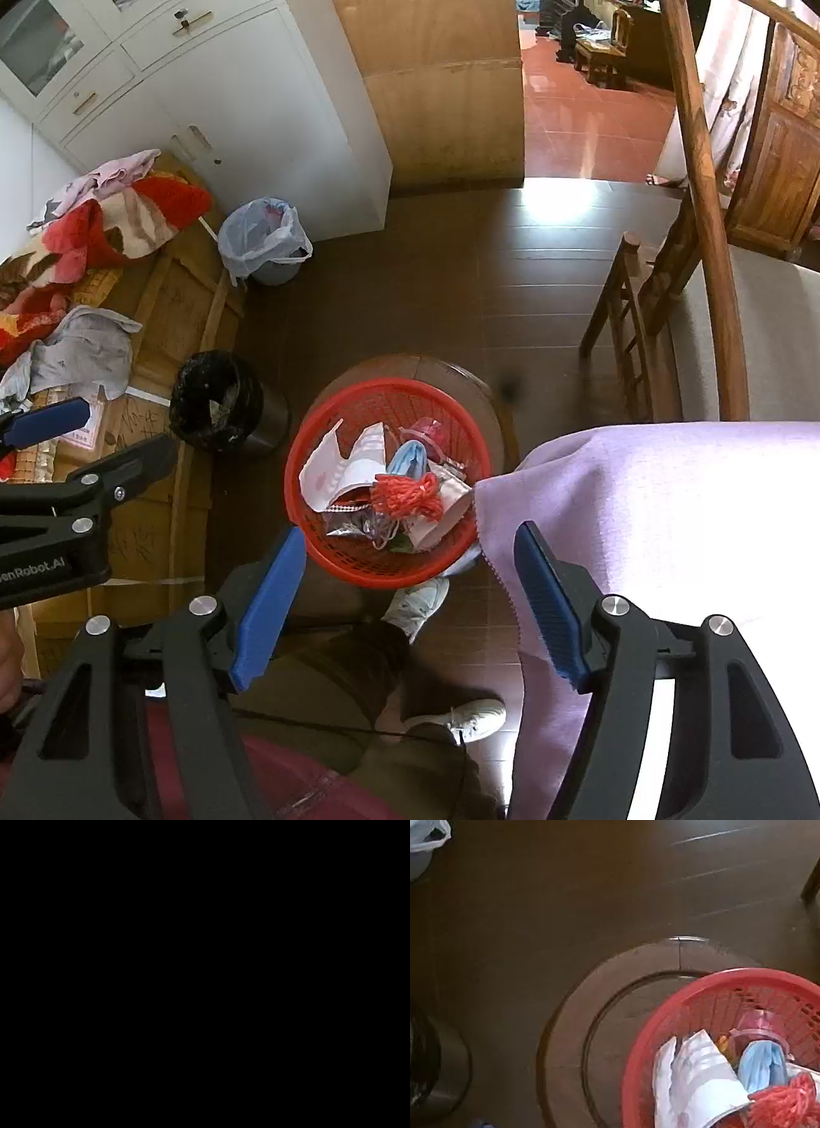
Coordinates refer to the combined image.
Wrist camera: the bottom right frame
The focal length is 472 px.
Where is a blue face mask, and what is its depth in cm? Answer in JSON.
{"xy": [764, 1063], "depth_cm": 38.5}
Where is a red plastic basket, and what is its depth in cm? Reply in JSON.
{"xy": [636, 1109], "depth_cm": 33.9}
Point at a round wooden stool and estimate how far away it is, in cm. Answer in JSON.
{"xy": [568, 1057], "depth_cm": 53.2}
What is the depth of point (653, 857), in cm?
107.8
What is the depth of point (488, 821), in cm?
110.3
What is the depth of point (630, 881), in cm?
105.6
